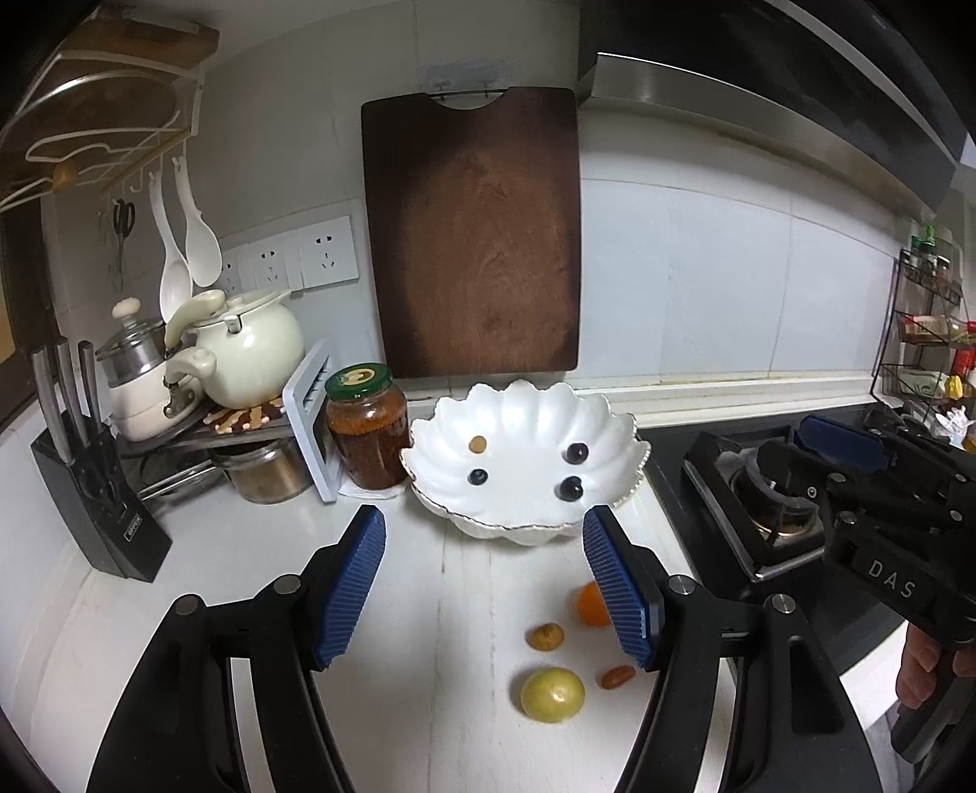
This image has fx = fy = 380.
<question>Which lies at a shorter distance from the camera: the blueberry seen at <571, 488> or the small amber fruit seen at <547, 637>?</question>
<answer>The small amber fruit</answer>
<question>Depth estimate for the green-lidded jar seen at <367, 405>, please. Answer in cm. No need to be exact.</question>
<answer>About 42 centimeters</answer>
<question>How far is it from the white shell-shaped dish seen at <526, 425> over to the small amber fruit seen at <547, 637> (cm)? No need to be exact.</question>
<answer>About 32 centimeters</answer>
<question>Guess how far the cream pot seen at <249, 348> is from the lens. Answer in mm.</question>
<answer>About 373 millimeters</answer>
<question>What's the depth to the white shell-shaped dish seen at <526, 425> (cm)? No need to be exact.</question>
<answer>About 54 centimeters</answer>
